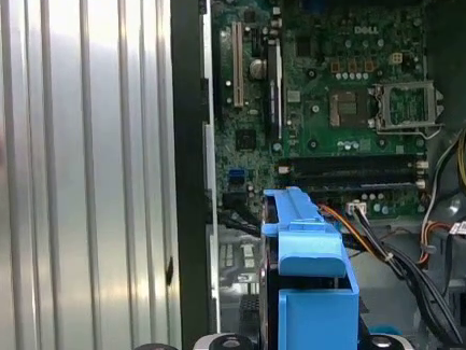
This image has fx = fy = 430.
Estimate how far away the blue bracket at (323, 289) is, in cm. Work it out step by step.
Real span ≈ 2.0 cm
Endpoints: (279, 294), (357, 286)
Apparent span = √((357 - 279)² + (294 - 286)²) = 78 px
Distance = focal length · real span / apparent span = 430 · 2.0 / 78 = 11.0 cm
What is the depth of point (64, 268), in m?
0.453
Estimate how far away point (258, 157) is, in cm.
45.0
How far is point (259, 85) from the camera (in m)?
0.447
